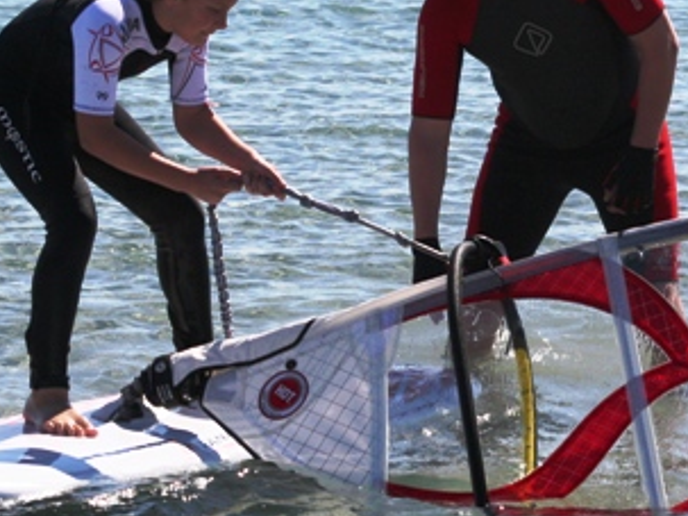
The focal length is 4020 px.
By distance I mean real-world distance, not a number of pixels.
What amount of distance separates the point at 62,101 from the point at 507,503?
1.73 m

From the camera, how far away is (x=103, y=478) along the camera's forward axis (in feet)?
38.0

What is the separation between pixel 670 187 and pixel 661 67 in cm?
81

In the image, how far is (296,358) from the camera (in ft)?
37.8

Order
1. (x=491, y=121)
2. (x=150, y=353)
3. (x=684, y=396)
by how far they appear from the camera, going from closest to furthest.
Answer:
1. (x=684, y=396)
2. (x=150, y=353)
3. (x=491, y=121)

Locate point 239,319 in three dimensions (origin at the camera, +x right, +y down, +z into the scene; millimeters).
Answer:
(-384, 226, 14827)

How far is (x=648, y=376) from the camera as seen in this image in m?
10.9

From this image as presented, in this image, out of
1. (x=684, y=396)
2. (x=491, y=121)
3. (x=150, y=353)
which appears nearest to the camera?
(x=684, y=396)

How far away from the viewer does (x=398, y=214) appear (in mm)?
17595

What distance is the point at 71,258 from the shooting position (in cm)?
1150

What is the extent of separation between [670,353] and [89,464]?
6.06 ft

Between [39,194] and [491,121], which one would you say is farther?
[491,121]

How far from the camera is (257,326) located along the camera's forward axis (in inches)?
579

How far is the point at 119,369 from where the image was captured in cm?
1395

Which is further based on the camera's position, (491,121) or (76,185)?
(491,121)

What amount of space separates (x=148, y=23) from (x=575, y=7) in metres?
1.21

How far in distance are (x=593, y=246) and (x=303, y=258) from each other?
18.5ft

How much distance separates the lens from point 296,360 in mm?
11536

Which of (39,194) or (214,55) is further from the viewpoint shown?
(214,55)

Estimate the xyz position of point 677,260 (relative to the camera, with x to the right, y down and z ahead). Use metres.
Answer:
(0.89, 0.01, 10.71)

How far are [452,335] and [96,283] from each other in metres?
5.40

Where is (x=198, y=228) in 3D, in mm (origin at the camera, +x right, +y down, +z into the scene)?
(-441, -90, 12240)

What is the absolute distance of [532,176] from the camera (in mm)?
12041
